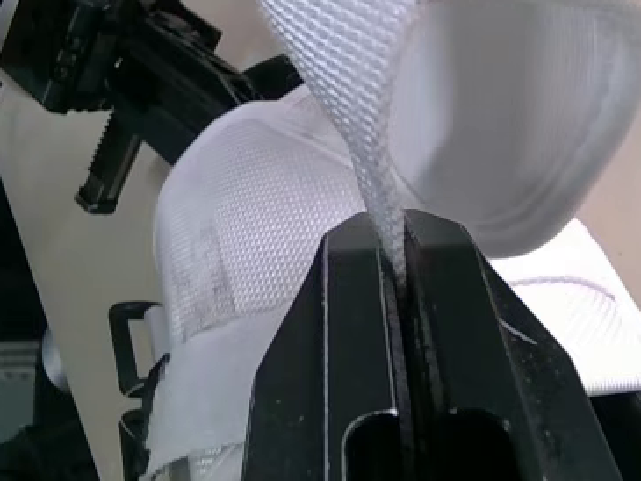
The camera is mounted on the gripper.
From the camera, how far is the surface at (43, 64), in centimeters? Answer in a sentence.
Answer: The estimated depth of the surface at (43, 64) from the camera is 20.0 cm.
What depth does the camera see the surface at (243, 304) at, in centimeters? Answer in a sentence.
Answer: From where the picture was taken, the surface at (243, 304) is about 13.1 cm away.
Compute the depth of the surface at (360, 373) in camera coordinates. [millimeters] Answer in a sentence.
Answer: Looking through the camera, the surface at (360, 373) is about 65 mm away.
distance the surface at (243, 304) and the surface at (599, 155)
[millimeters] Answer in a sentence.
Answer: Taking depth into account, the surface at (243, 304) and the surface at (599, 155) are 71 mm apart.
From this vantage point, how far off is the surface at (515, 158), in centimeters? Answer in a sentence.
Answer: In camera coordinates, the surface at (515, 158) has a depth of 9.4 cm.
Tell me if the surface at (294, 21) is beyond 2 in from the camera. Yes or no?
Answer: yes
